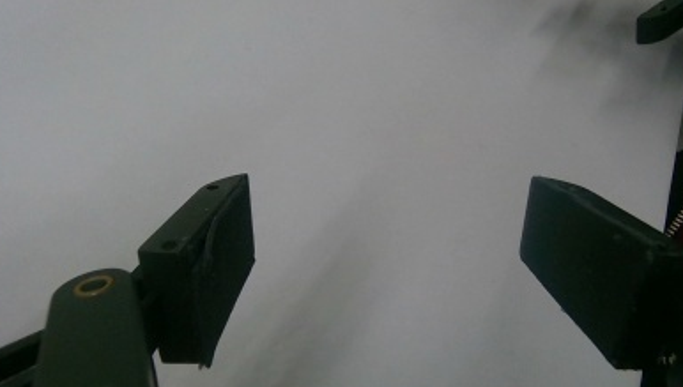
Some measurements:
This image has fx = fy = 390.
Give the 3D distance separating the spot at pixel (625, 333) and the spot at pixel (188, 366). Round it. 13 cm
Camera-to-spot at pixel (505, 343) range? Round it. 16 cm
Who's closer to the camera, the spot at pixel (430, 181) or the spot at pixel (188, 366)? the spot at pixel (188, 366)
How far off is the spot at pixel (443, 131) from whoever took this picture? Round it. 22 cm
